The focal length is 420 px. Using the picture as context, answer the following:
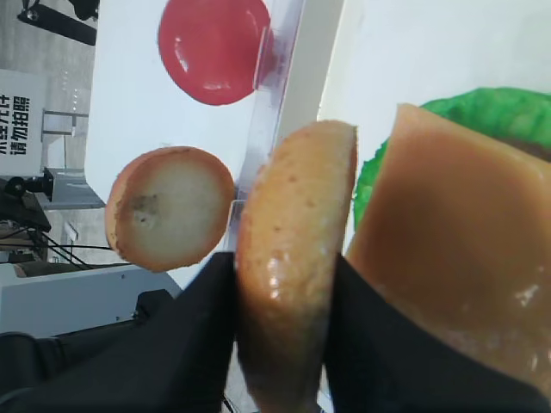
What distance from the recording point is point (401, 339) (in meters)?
0.07

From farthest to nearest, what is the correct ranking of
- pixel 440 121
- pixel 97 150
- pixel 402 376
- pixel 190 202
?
pixel 97 150 → pixel 190 202 → pixel 440 121 → pixel 402 376

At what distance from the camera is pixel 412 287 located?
0.15 m

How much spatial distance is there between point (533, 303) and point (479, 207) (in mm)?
32

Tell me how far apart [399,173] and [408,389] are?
0.11 meters

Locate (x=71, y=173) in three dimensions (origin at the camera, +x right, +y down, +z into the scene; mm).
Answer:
(-549, -53, 1124)

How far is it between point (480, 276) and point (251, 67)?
0.656ft

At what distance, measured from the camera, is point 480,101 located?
0.17 m

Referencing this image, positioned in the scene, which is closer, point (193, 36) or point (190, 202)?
point (193, 36)

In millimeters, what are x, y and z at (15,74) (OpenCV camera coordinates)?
(-1368, -619, 2205)

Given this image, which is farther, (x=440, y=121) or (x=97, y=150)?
(x=97, y=150)

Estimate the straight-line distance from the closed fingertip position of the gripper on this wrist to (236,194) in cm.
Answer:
20.5

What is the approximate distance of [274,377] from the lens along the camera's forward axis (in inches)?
3.94

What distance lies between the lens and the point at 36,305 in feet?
2.56

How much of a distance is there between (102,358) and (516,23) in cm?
19.9

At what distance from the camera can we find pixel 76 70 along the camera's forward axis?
3635 mm

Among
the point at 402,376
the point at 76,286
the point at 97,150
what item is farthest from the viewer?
the point at 76,286

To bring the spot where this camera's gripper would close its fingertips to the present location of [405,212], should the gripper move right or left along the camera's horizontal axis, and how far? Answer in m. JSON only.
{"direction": "right", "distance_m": 0.048}

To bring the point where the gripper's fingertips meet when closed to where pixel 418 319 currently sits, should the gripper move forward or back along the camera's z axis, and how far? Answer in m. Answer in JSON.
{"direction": "forward", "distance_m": 0.030}

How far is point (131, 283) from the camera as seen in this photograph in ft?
2.95

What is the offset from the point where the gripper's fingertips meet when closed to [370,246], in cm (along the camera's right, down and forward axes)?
(3.8, -0.4, 4.6)

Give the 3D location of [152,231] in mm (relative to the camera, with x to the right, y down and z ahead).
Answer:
(-85, 26, 285)

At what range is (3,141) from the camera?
2293 millimetres

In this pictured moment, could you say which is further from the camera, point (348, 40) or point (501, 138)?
point (348, 40)

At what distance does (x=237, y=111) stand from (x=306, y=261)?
267 mm

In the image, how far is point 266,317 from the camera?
0.10 meters

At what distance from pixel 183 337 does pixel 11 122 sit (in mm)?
2655
